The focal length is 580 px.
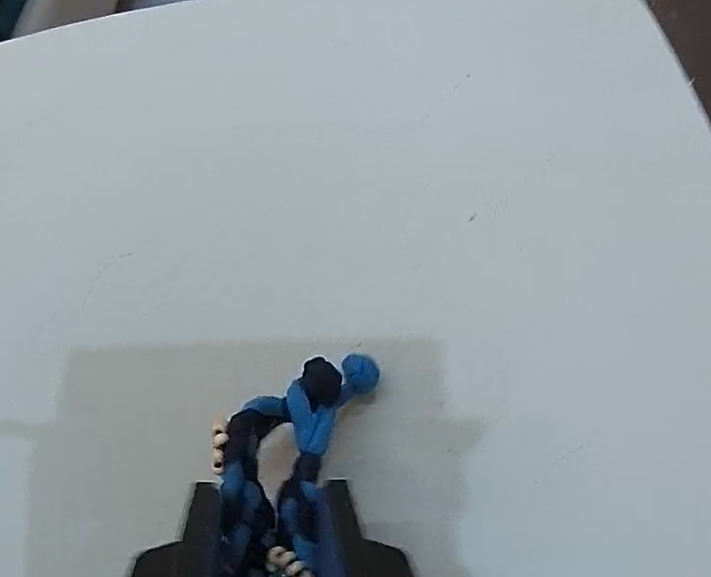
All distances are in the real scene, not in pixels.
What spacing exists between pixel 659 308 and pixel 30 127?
0.237m

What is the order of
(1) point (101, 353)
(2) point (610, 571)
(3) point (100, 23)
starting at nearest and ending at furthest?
(2) point (610, 571) < (1) point (101, 353) < (3) point (100, 23)

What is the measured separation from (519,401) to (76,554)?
0.130 m

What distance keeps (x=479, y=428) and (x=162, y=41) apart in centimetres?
19.1

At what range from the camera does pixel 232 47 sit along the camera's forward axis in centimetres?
21.3

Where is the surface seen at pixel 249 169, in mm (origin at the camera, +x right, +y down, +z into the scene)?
(-34, -40, 186)

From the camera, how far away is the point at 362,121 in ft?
0.633

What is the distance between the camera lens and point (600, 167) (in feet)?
0.599

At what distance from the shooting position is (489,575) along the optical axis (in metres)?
0.132

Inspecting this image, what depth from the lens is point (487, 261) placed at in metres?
0.169

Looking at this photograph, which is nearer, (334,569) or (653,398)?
(334,569)

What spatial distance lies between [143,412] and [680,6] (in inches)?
33.82

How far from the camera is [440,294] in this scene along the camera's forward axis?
0.543ft

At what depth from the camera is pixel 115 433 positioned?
150mm

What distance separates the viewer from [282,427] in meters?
0.148

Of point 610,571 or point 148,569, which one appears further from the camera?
point 610,571

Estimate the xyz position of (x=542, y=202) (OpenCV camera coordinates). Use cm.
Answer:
(6.0, -2.8, 17.8)
